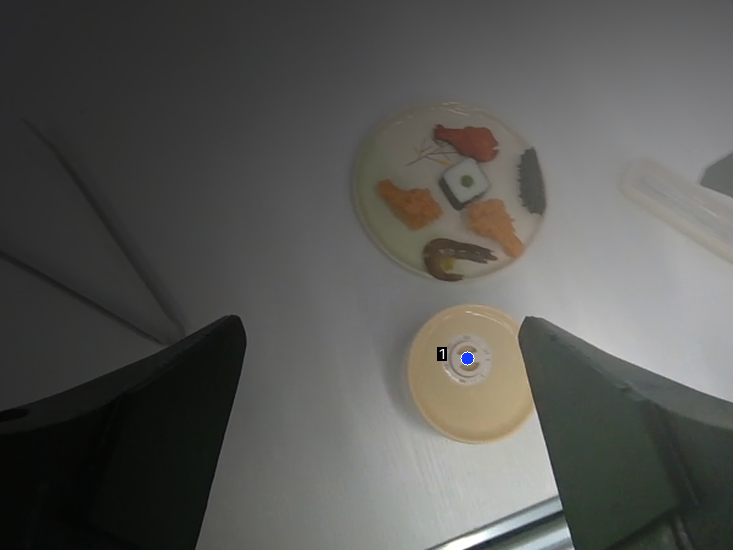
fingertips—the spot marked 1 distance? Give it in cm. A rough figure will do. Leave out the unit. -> 26
